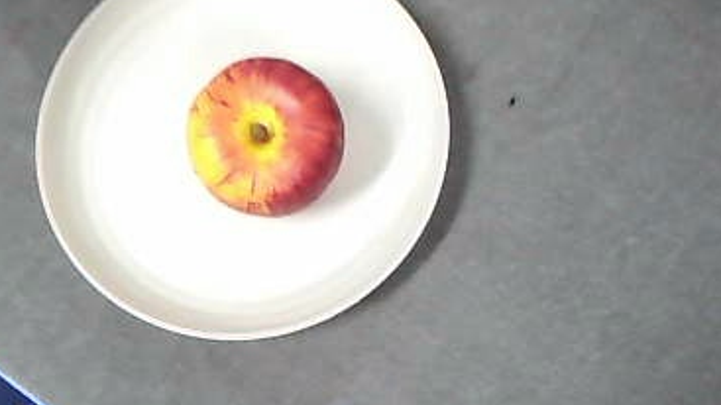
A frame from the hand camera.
- If a claw at its widest opening fit the apple with no room to spare, could it pick up the plate near (195, 266)?
a: no b: yes
- a: no
- Would it be wrong to say the part of the plate near (195, 266) is in the left half of the picture?
a: no b: yes
- a: no
- At the same range, which of the apple or the plate near (195, 266) would return more points to a depth camera?
a: the apple b: the plate
- b: the plate
